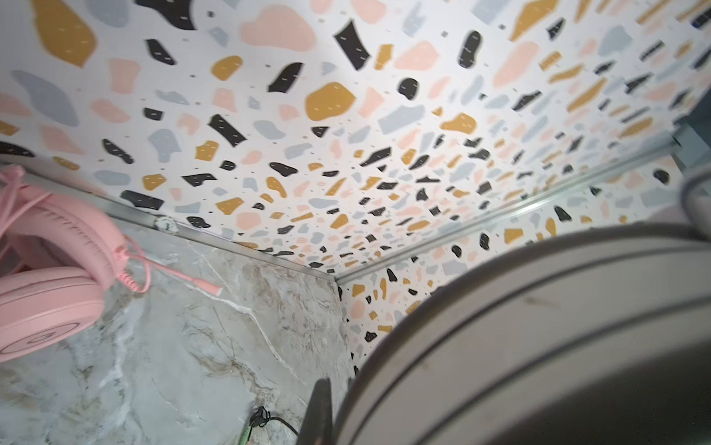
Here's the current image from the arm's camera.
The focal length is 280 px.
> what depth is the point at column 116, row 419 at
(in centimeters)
Approximately 29.7 centimeters
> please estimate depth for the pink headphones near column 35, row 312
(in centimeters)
Approximately 21.0 centimeters
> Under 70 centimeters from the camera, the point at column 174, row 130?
Yes
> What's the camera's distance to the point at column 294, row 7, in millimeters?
Approximately 272 millimeters
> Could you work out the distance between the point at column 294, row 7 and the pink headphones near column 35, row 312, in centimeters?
Approximately 33.0 centimeters
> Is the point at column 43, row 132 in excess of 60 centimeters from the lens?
No
